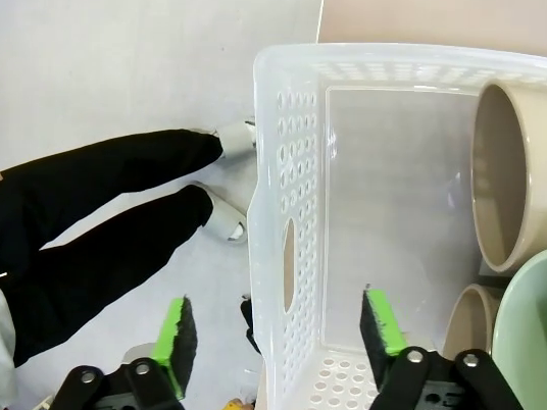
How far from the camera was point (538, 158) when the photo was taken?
0.380ft

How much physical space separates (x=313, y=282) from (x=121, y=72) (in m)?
1.298

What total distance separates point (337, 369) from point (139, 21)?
1329mm

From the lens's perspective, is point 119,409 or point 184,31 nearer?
point 119,409

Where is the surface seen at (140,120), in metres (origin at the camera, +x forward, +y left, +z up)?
(1.281, 0.489, 0.312)

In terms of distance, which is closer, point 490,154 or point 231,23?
point 490,154

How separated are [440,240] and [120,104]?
52.75 inches

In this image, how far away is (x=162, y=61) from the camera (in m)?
1.183

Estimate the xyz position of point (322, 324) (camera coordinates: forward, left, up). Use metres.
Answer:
(0.259, -0.036, -0.087)

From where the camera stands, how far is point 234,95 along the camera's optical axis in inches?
44.33

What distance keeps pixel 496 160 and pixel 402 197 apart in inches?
2.44

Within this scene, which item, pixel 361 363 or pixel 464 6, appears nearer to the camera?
pixel 464 6

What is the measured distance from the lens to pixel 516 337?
0.458 feet

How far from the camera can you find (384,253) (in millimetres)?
227

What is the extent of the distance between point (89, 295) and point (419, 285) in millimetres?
609

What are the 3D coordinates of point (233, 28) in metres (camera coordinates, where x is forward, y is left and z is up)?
(1.058, 0.123, 0.551)

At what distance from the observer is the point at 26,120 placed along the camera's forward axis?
1534mm

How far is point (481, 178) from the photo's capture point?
0.178 meters

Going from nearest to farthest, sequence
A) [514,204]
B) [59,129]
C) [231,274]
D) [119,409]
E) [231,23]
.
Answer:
[119,409], [514,204], [231,23], [231,274], [59,129]

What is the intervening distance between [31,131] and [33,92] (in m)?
0.196

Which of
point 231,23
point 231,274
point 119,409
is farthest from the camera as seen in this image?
point 231,274

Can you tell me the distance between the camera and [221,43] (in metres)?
1.087

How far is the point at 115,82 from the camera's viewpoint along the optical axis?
1276 millimetres
